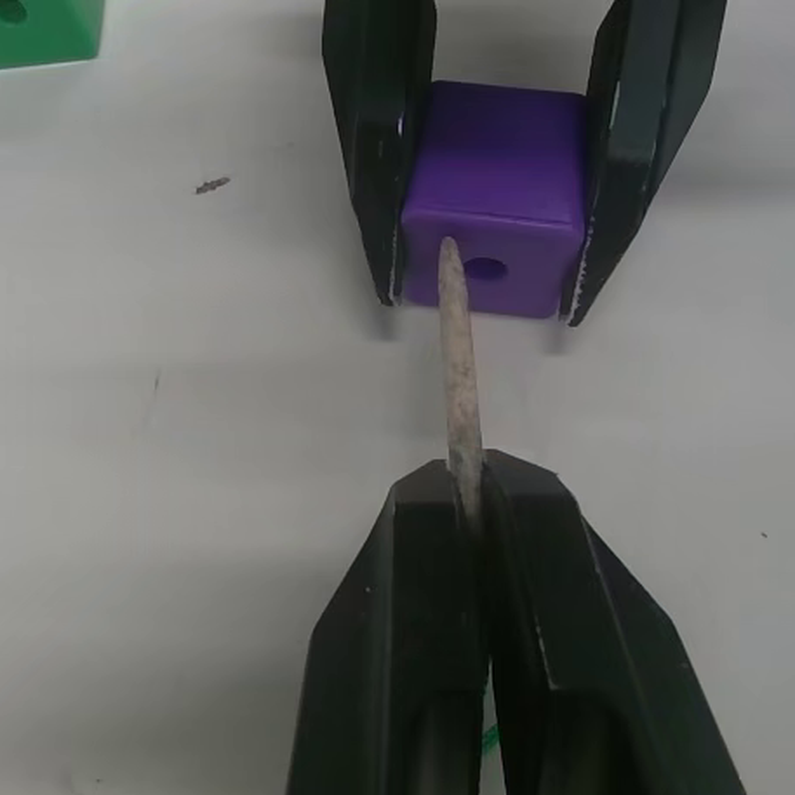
If the camera panned left, would the green block at <9, 33>'s distance from the centre of the view grow? Format: JSON

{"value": "no"}

Claim one: the green block at <9, 33> sits left of the purple block at <496, 183>. Claim two: the green block at <9, 33> sits right of the purple block at <496, 183>. Which claim is true, the second claim or the first claim? Format: JSON

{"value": "the first claim"}

